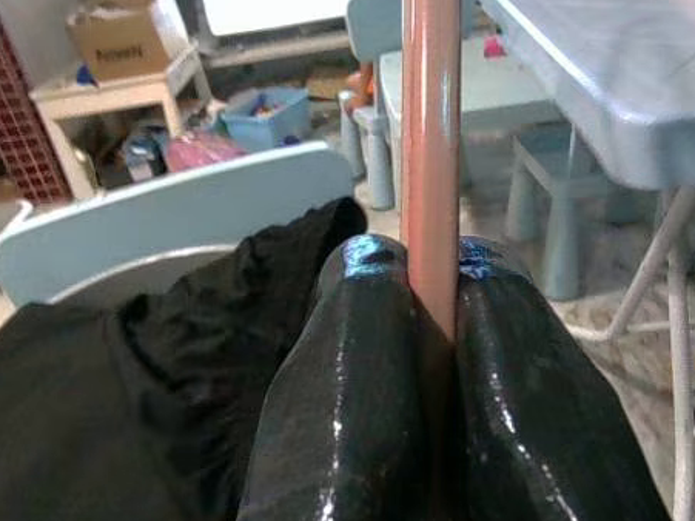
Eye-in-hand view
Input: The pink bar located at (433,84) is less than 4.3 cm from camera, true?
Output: No
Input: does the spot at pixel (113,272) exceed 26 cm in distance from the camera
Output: Yes
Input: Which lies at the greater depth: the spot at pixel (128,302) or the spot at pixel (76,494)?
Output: spot at pixel (128,302)
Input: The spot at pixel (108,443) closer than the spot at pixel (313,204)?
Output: Yes
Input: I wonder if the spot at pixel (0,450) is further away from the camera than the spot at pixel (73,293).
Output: No
